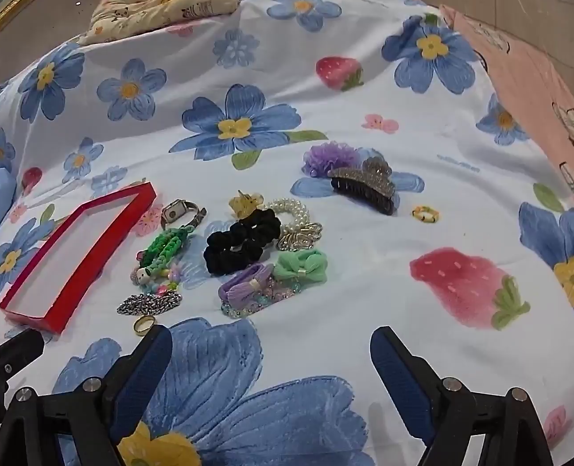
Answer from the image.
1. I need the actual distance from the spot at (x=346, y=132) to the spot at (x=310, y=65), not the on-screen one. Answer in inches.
9in
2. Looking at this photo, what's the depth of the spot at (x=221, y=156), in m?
0.48m
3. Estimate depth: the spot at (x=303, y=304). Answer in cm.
21cm
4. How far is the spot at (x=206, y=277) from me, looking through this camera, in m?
0.26m
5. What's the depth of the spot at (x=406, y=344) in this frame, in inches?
7in
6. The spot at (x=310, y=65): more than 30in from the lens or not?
Nope
